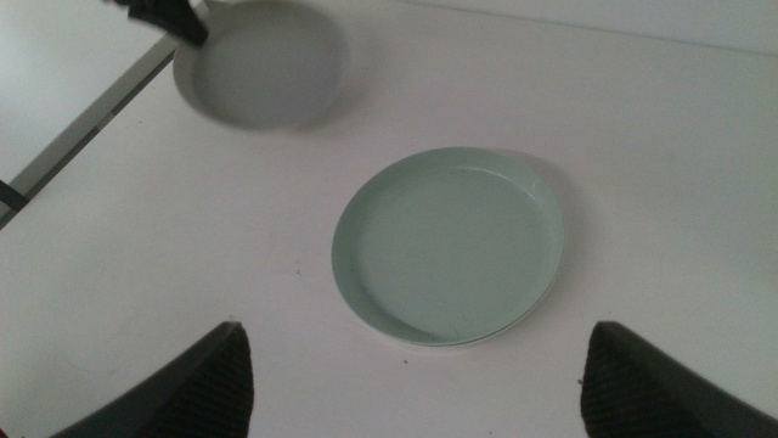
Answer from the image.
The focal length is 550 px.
1. Along the direction of approach, how far does the mint bowl @ <450, 243> lie ahead of the tips?
Options: 27.4in | 5.7in | 12.5in
12.5in
2. If I wanted my jaws lined up with the mint bowl @ <450, 243>, how far would I slide sideways?
Options: right by 1.7in | left by 1.7in
right by 1.7in
